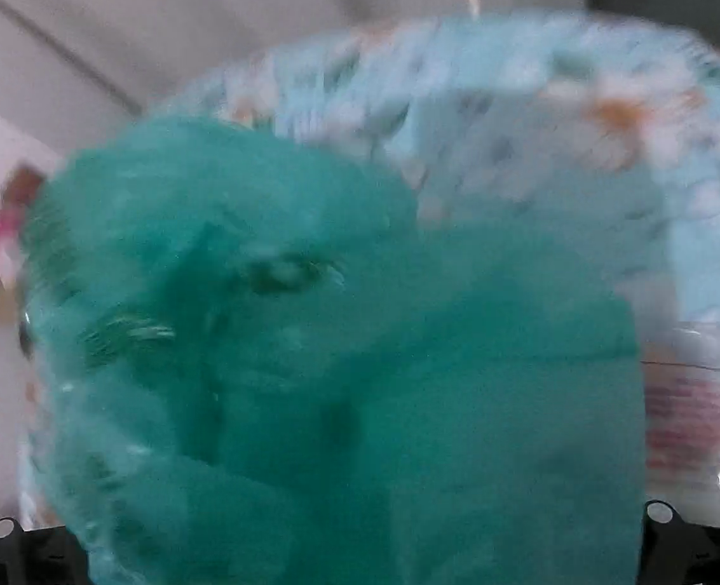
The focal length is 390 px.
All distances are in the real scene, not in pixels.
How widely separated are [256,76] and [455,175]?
20.2 centimetres

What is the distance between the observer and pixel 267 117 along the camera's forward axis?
23.1 centimetres

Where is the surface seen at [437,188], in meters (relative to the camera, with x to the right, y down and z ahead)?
(0.032, -0.044, 0.158)

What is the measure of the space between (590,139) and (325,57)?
18.2 cm

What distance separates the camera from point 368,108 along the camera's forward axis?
193 mm

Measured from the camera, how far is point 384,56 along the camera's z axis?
20.6 cm

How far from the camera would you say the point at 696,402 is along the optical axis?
8.9 cm

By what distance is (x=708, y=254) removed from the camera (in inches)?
3.96

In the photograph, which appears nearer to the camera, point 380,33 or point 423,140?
point 423,140

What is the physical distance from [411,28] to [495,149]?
126 mm

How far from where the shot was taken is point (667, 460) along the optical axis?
8.8 cm

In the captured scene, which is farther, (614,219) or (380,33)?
(380,33)

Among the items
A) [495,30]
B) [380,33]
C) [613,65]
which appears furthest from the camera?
[380,33]

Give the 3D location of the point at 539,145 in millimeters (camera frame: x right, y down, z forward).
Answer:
(74, -64, 145)

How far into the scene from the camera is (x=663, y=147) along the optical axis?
11.9cm

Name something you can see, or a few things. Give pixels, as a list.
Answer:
- teal plastic bag [317,400]

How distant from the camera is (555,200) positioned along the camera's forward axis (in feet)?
0.441
